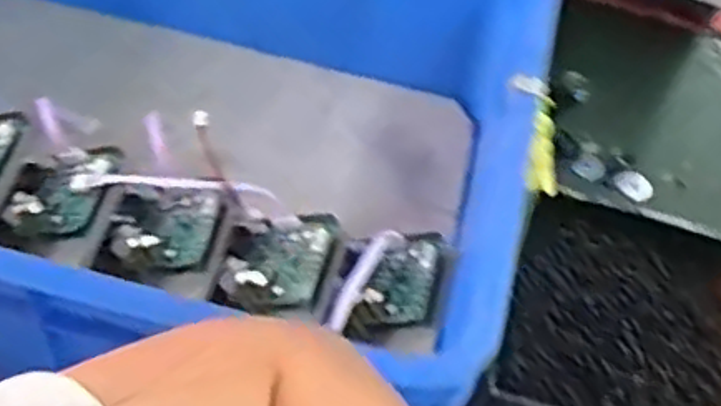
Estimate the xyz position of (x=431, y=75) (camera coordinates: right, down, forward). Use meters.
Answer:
(0.063, -0.113, 0.836)

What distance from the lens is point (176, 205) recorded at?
646 mm

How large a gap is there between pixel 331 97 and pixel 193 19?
0.17 meters

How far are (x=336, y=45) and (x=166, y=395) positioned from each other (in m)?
0.57

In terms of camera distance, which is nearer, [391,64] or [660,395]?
[660,395]

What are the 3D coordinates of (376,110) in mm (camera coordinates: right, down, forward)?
(15, -85, 864)

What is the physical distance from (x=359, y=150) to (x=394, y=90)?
4.48 inches

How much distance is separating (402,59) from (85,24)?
0.30m

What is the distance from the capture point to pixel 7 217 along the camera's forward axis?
2.073 feet

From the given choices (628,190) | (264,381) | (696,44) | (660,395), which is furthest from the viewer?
(696,44)

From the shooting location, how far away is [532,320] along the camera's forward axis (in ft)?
2.18

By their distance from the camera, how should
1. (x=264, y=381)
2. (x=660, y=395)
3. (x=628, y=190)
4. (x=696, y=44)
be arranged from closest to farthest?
(x=264, y=381), (x=660, y=395), (x=628, y=190), (x=696, y=44)

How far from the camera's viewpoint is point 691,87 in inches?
35.57

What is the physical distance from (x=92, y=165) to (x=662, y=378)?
0.42 metres

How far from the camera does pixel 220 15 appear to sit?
888 mm

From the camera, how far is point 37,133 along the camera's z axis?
0.69 metres

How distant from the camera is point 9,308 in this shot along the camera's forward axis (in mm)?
495

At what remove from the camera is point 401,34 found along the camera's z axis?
2.712 feet

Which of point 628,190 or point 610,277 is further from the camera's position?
point 628,190

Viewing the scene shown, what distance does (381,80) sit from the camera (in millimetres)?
871

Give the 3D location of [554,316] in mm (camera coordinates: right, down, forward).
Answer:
(138, 81, 666)

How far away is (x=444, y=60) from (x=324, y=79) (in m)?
0.11

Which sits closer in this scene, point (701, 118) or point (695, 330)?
point (695, 330)
